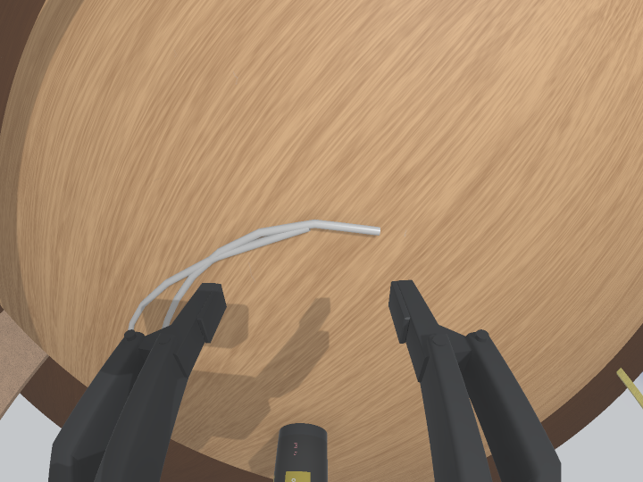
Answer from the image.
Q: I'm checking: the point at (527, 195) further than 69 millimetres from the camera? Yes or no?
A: Yes
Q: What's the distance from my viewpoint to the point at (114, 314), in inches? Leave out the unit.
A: 8.5
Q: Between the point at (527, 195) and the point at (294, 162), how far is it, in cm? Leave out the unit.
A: 16.5
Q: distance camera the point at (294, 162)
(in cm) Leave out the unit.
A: 16.2
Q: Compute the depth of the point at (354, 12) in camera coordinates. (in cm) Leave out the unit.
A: 12.5
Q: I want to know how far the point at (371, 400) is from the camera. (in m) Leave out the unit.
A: 0.253
